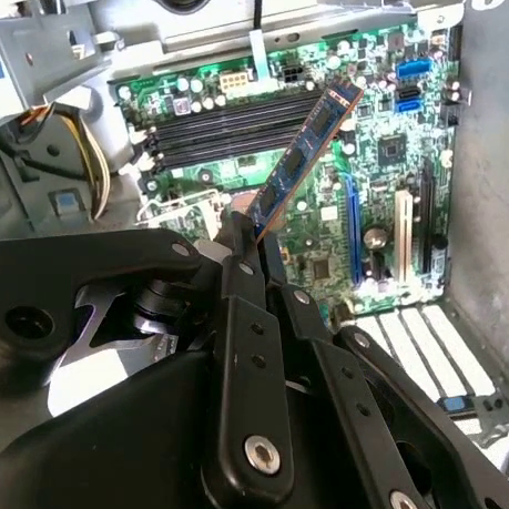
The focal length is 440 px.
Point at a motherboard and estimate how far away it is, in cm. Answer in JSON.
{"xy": [362, 228], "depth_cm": 37.5}
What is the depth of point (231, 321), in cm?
9.1
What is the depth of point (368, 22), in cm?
30.2
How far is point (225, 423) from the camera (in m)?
0.064
